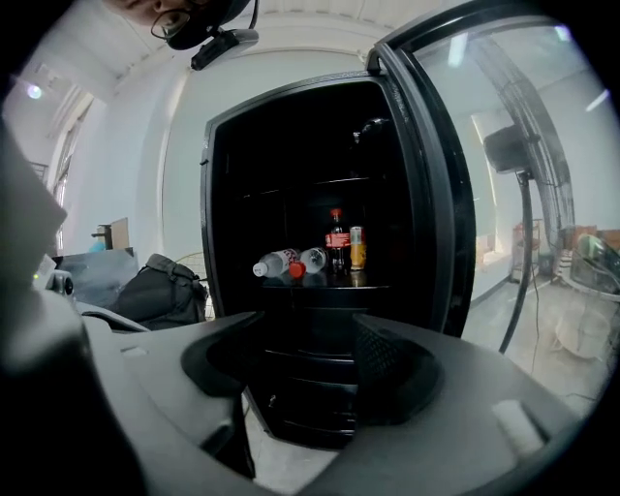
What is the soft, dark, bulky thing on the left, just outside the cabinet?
It looks like a black backpack or bag
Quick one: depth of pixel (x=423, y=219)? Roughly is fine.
17 cm.
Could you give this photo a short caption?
Gripper facing an open fridge of drinks
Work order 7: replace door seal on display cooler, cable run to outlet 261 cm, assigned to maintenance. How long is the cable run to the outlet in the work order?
261 cm
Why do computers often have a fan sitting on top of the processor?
The fan blows away the heat the processor makes so it doesn't overheat.
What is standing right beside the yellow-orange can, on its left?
A bottle of dark soda
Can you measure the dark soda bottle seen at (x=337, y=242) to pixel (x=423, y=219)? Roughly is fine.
20 cm.
